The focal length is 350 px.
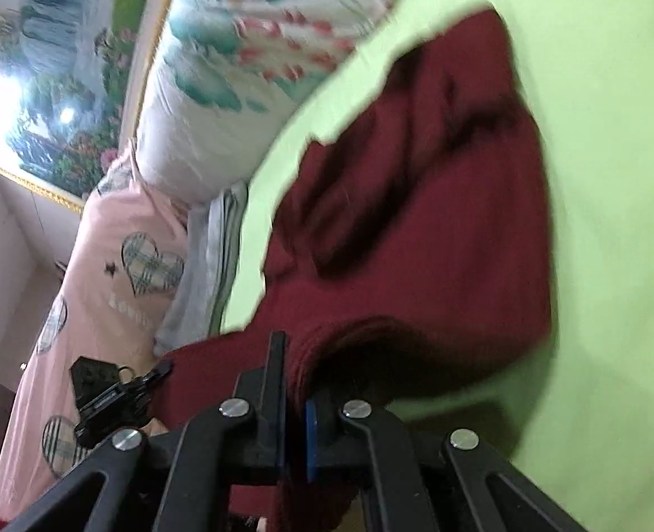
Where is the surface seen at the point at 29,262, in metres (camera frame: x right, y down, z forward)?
(-2.608, -0.004, 2.222)

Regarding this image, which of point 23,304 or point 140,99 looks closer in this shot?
point 140,99

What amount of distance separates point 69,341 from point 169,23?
774 millimetres

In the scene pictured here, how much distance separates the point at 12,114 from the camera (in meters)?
0.944

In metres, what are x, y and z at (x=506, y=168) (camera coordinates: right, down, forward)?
(0.115, -0.060, 0.192)

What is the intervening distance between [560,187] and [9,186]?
2.544 metres

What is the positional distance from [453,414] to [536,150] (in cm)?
15.8

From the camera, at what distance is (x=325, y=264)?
36.0 centimetres

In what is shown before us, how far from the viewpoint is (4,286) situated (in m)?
1.951

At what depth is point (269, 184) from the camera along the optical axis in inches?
29.23

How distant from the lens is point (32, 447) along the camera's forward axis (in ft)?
1.602

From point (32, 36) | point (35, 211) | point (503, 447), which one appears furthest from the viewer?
point (35, 211)

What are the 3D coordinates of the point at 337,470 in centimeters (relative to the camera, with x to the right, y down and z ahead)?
(0.3, 4.4, 6.5)

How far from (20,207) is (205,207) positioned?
6.164ft

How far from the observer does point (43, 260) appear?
7.693 ft

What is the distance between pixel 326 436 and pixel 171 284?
974mm

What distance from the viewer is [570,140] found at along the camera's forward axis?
15.1 centimetres

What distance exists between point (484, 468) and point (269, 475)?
0.046 m

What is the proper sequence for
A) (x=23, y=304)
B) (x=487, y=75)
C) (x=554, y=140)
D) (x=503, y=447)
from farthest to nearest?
(x=23, y=304) > (x=487, y=75) > (x=554, y=140) > (x=503, y=447)

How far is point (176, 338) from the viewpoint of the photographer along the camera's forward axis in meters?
0.848

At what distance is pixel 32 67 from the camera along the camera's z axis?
0.766 metres

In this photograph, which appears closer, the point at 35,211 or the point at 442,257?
the point at 442,257

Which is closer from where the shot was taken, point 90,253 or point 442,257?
point 442,257
